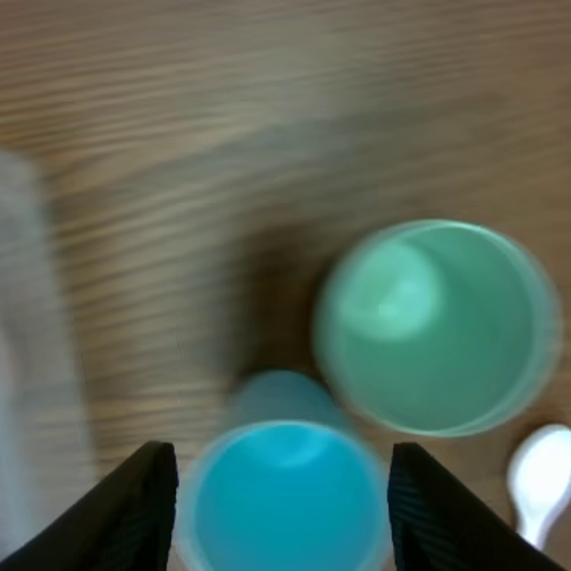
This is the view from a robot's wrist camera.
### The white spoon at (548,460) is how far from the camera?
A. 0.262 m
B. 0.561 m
A

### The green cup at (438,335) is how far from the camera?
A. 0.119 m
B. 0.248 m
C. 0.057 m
B

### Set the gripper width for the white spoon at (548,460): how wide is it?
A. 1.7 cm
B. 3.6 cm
B

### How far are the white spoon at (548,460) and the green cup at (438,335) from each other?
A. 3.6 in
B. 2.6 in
A

